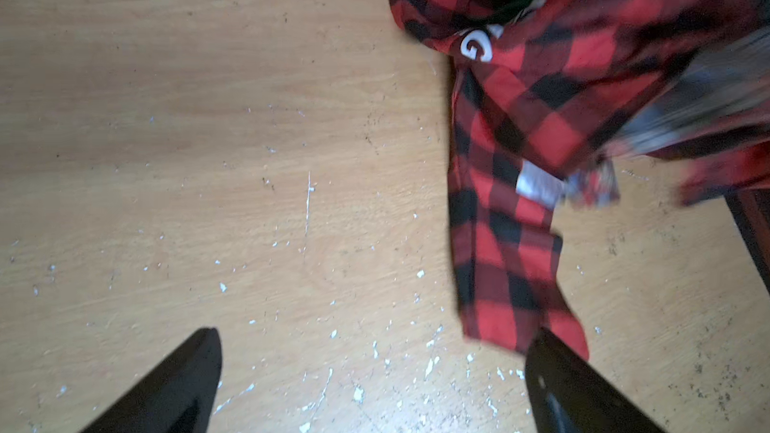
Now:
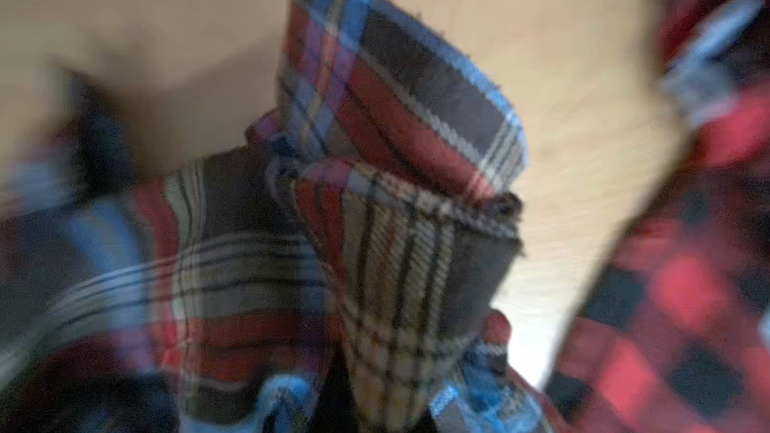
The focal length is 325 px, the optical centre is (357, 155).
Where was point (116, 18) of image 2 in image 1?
[76, 29]
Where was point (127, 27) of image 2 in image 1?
[84, 35]
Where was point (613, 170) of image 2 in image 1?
[401, 144]
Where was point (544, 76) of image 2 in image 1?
[358, 90]
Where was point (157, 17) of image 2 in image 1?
[107, 32]
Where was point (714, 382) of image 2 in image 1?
[466, 267]
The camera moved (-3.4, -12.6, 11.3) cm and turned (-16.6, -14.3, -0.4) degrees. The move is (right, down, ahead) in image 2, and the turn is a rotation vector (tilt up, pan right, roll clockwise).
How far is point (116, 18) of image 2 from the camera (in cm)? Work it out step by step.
Same point in image 1: (76, 29)
Lens distortion: small, but non-square pixels can throw off triangulation
Depth ~ 20.9 cm
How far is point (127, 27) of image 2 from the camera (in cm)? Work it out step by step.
Same point in image 1: (84, 35)
Lens distortion: small, but non-square pixels can throw off triangulation
Depth ~ 20.9 cm
